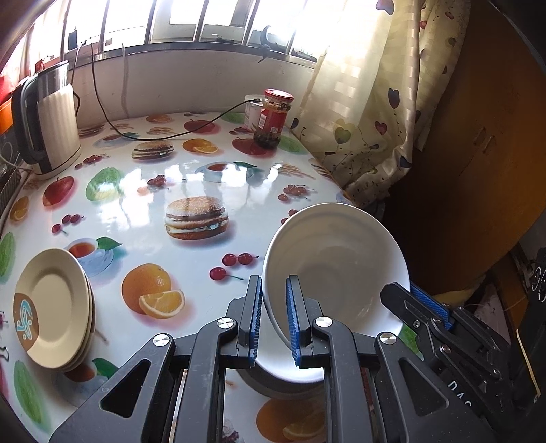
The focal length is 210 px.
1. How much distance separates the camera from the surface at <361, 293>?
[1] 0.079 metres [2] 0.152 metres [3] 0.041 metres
2
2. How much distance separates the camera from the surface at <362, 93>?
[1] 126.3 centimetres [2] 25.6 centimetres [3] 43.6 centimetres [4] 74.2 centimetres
3
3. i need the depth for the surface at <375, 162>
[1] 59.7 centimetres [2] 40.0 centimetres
1
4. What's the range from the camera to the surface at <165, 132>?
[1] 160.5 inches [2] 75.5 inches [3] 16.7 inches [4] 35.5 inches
3
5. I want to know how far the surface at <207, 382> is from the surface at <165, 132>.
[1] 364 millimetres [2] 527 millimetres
2
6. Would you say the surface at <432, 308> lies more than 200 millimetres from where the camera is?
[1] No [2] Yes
1
